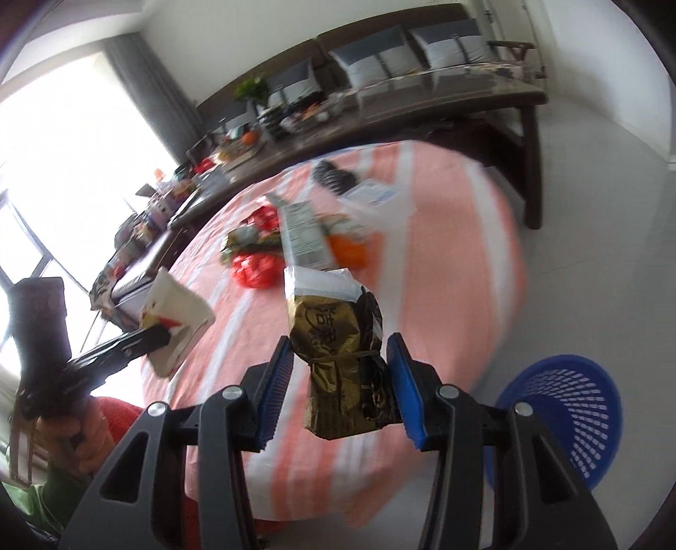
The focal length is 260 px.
<question>Is pixel <205, 283> nearer to the point the photo was taken from than pixel <318, 121>? (yes/no)</question>
<answer>Yes.</answer>
<question>depth check: pixel <129, 177> beyond pixel <355, 190>? (yes/no)</question>
<answer>Yes.</answer>
<question>How far is pixel <217, 332> from me, looking through this camera? Report lengths in centimetres.</question>
<answer>Roughly 31.2 cm.</answer>
<question>Which sits closer to the camera, pixel <456, 289> or pixel <431, 177>, in this frame?</question>
<answer>Pixel <456, 289>.</answer>
<question>I need the actual distance from pixel <431, 177> to pixel <217, 332>, not the on-screen one. Report lengths in centimetres.</question>
<answer>Roughly 37.2 cm.</answer>
<question>What distance separates pixel <355, 190> from pixel <129, 177>? Report lengths in centimetres.</question>
<answer>Roughly 293.6 cm.</answer>
